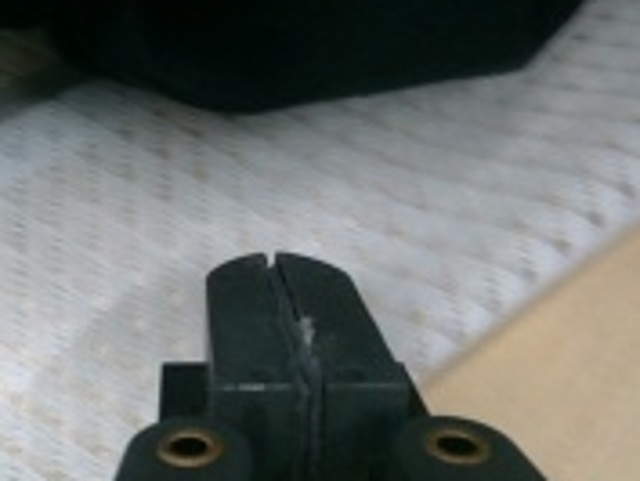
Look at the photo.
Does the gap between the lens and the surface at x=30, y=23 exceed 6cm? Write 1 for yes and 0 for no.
1

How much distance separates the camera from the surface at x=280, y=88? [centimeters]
13.0cm

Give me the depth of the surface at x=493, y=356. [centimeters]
11.9cm

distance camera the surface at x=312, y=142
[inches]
5.1in

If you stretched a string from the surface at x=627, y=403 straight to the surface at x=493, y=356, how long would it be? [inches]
0.8in

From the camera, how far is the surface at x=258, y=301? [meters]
0.086m

